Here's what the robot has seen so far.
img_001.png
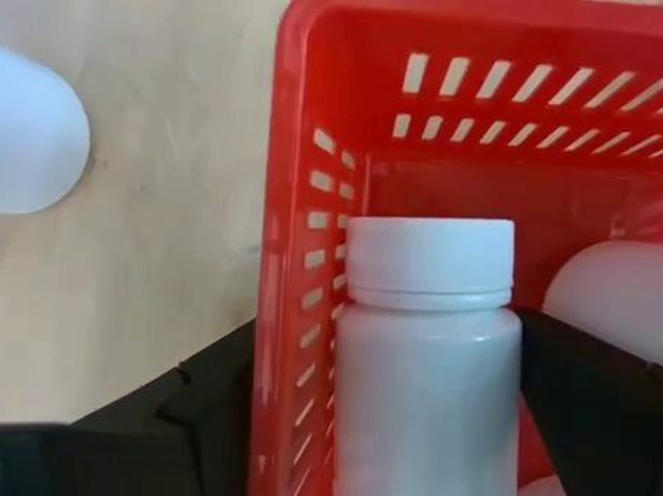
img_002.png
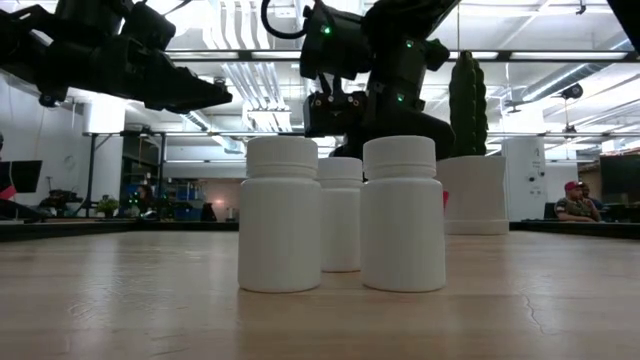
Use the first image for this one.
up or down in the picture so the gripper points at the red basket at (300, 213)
up
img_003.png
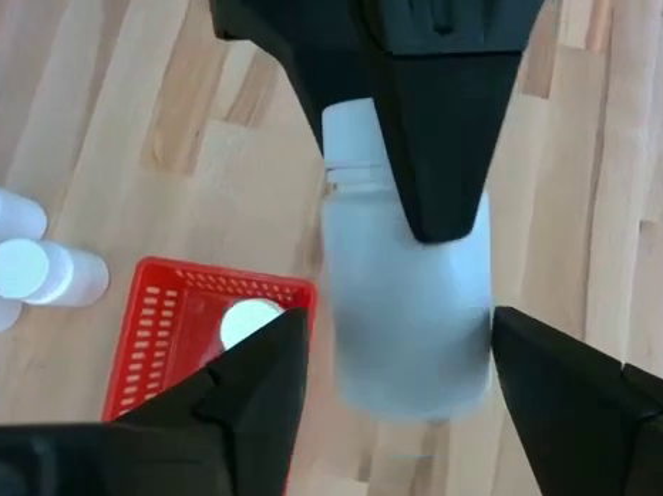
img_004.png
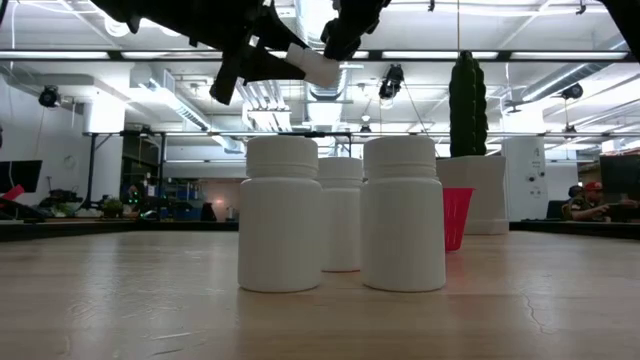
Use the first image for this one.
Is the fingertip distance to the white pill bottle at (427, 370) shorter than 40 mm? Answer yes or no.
yes
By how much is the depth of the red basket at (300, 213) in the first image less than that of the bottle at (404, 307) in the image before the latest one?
35 mm
